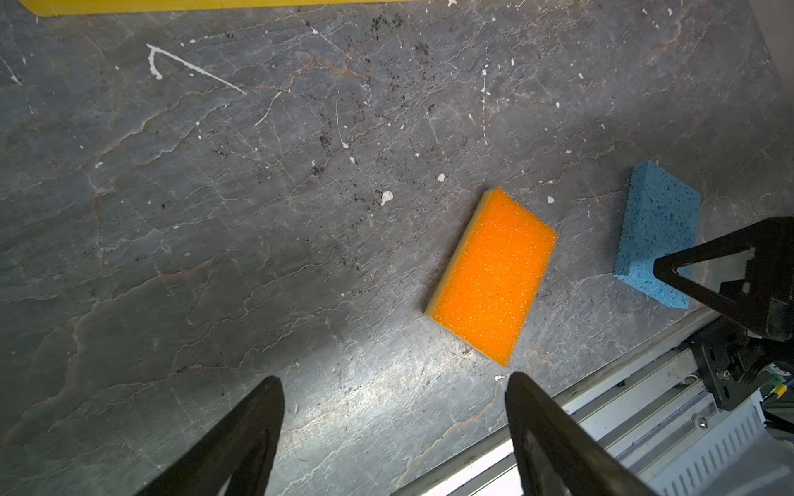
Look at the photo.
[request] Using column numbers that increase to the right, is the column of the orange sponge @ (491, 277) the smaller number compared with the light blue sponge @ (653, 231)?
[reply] Yes
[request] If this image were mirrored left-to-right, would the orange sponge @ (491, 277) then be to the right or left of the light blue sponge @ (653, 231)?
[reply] Right
